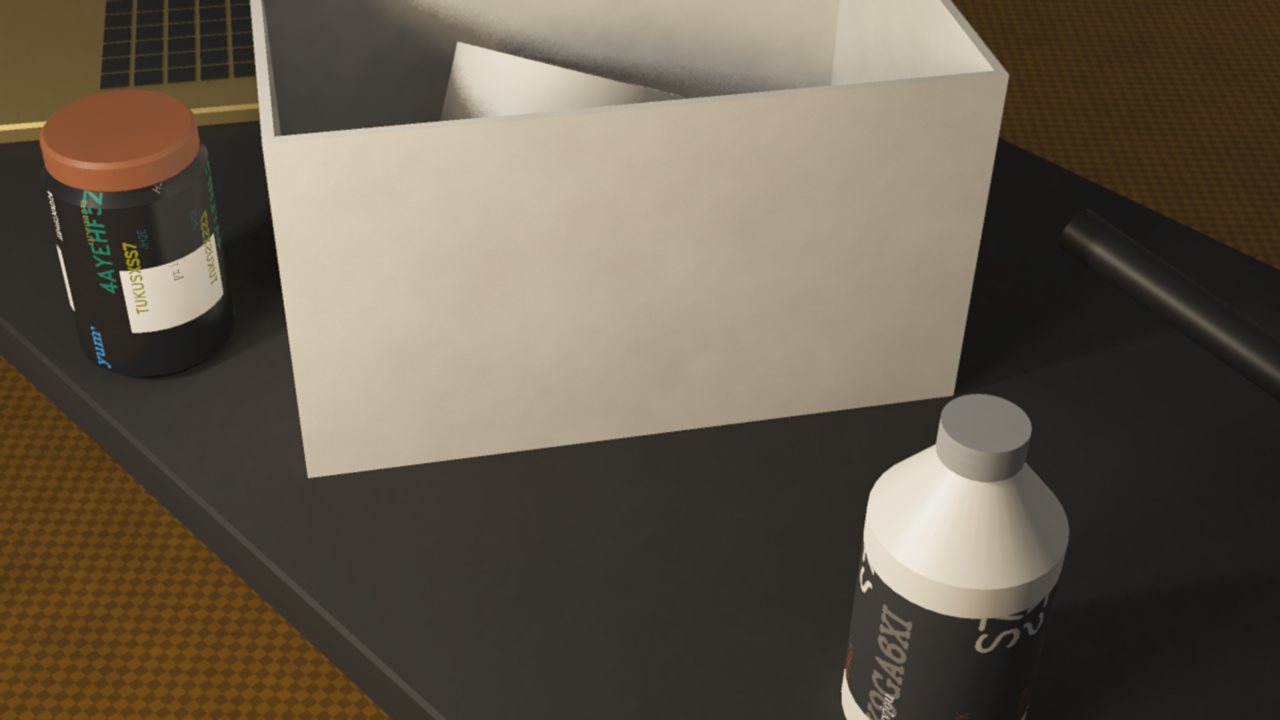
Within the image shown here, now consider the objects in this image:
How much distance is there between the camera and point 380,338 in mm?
709

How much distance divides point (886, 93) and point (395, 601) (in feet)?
0.939

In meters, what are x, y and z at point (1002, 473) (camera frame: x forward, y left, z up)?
(0.561, -0.120, -0.037)

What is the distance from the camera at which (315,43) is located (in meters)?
0.834

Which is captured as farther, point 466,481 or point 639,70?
point 639,70

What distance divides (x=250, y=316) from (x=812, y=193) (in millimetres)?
297

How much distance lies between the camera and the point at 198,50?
1024mm

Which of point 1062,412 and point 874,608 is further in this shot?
point 1062,412

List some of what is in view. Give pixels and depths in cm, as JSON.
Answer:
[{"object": "jar", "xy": [137, 232], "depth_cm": 74.3}]

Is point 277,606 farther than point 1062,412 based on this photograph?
No

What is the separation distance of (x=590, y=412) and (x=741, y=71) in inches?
9.25

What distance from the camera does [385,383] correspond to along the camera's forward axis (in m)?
0.724

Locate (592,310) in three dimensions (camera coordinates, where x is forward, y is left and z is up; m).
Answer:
(0.724, 0.020, 0.021)

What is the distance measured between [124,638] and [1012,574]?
1.140 metres

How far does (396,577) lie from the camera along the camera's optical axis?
0.701m

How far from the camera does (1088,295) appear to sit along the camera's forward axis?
0.866 meters

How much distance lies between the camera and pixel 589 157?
676mm

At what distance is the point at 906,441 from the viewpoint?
774 millimetres
